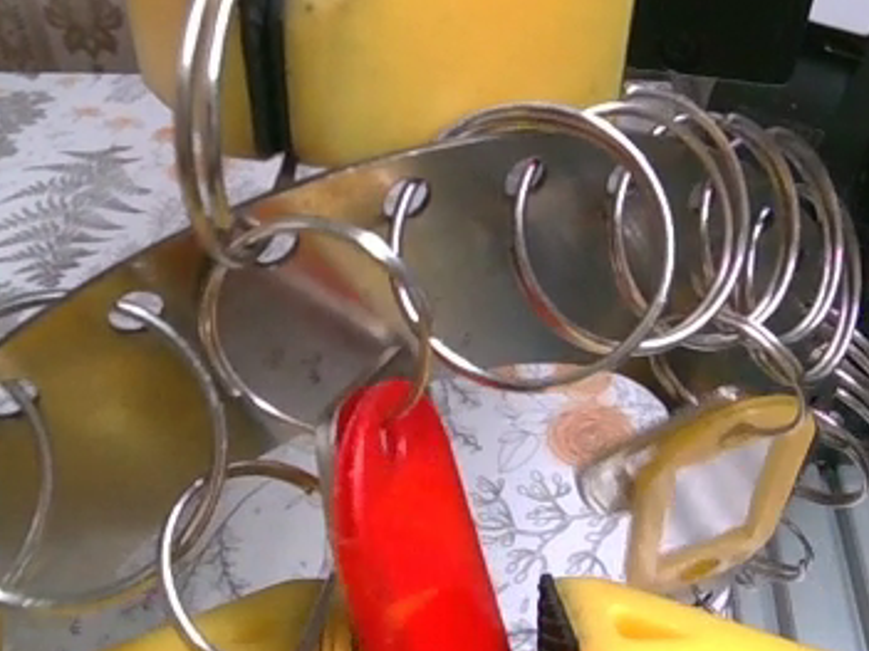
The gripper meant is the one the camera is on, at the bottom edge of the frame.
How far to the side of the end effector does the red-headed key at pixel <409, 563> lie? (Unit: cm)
My estimate is 0.3 centimetres to the left.
